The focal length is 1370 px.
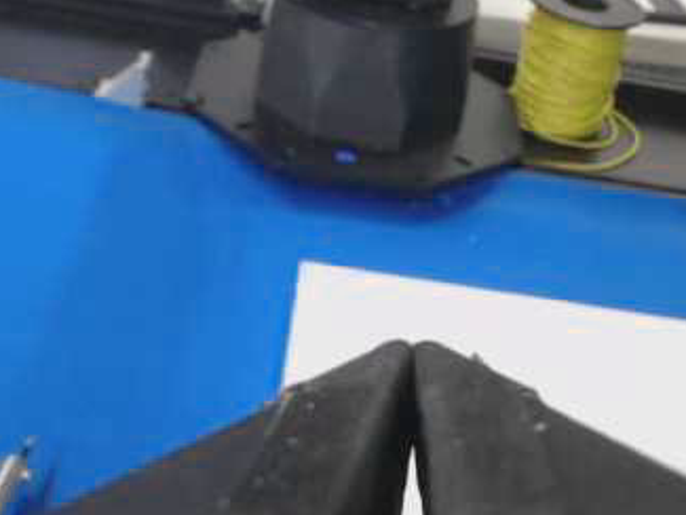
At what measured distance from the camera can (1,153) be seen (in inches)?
29.26

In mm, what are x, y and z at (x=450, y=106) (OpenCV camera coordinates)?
(58, -82, 744)

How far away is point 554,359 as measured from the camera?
0.630m

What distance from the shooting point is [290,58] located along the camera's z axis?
0.717 meters

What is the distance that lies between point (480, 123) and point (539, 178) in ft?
0.154

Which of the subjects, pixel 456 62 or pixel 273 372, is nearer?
pixel 273 372

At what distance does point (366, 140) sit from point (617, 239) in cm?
14.7

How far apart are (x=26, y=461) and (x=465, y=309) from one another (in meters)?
0.227

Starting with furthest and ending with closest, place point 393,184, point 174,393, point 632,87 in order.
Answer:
point 632,87, point 393,184, point 174,393

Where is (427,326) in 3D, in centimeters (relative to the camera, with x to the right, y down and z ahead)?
(4.0, 3.2, 64.2)

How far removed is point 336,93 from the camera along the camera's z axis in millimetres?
713

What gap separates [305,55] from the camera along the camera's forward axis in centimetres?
70.8

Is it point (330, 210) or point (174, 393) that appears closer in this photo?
point (174, 393)

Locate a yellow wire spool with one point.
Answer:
(575,51)

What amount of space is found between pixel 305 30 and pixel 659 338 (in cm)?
23.5

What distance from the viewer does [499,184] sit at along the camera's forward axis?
2.569 ft

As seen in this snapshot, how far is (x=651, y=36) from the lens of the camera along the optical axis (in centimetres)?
108.4

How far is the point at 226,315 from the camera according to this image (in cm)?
63.8
